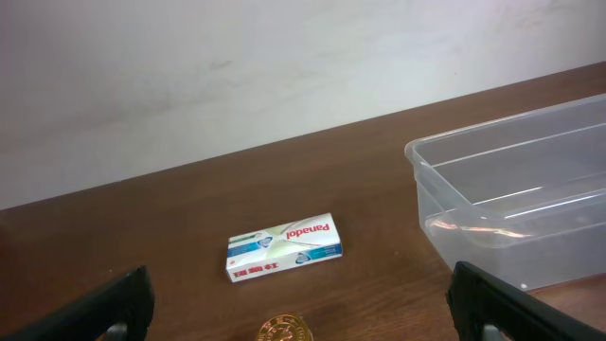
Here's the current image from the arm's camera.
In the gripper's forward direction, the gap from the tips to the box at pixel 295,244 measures 19 cm.
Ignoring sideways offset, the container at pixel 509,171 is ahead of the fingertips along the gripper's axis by 23 cm.
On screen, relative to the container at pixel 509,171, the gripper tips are lower.
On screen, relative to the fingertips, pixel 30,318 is lower.
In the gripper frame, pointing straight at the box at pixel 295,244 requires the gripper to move down.
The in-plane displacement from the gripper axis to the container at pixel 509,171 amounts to 22 cm to the right and 7 cm down.
